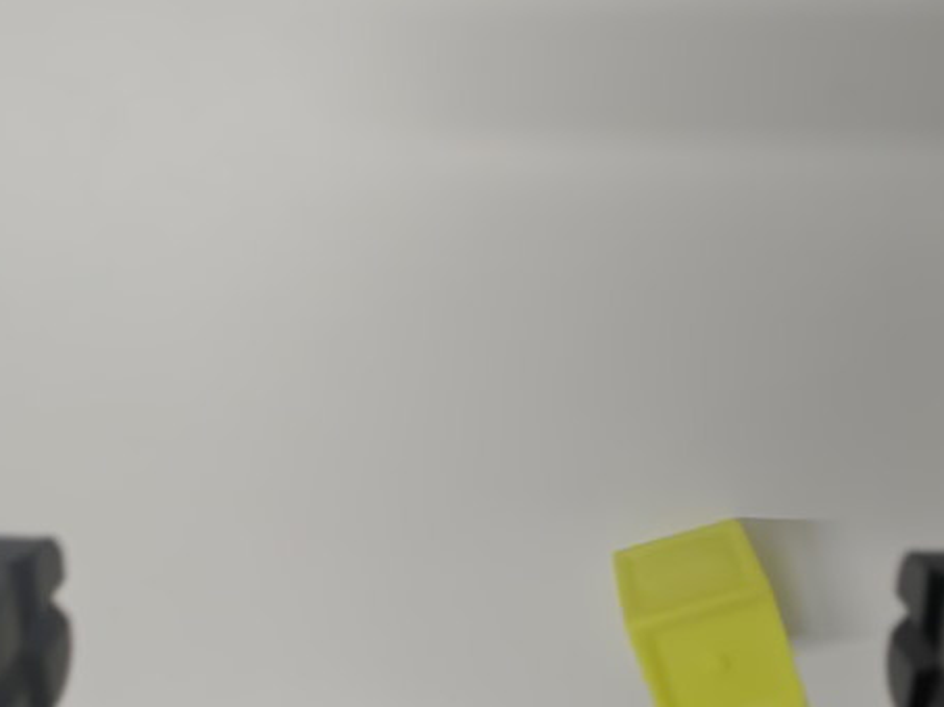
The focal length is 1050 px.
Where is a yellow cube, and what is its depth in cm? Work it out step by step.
Position in the image: (697, 597)
Endpoints: (638, 655), (779, 609)
Size in the image = sqrt((779 - 638)^2 + (655 - 609)^2) = 148 px
Real size ≈ 5.3 cm
Depth = focal length * real size / size in the image = 1050 * 5.3 / 148 = 37.6 cm
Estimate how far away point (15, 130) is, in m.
0.40
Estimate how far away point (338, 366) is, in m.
0.42
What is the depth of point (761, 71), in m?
0.39
